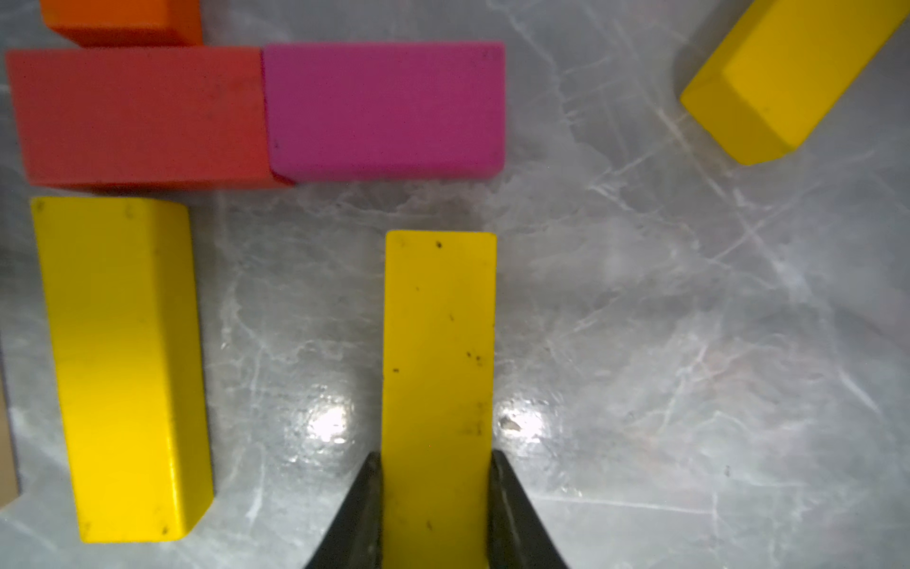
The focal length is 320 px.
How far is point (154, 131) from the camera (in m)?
0.078
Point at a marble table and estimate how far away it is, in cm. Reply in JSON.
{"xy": [688, 345], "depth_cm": 10.5}
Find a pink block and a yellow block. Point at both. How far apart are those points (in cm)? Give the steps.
Pink block: pixel (384, 111), depth: about 8.1 cm
Yellow block: pixel (438, 345), depth: about 7.9 cm
Offset across the image: about 5.7 cm
Depth offset = 8.1 - 7.9 = 0.2 cm
Total distance = sqrt(offset across the image^2 + depth offset^2) = sqrt(5.7^2 + 0.2^2) = 5.7 cm
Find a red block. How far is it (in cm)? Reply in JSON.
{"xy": [141, 115], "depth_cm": 7.8}
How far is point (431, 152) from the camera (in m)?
0.082
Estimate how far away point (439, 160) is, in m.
0.083
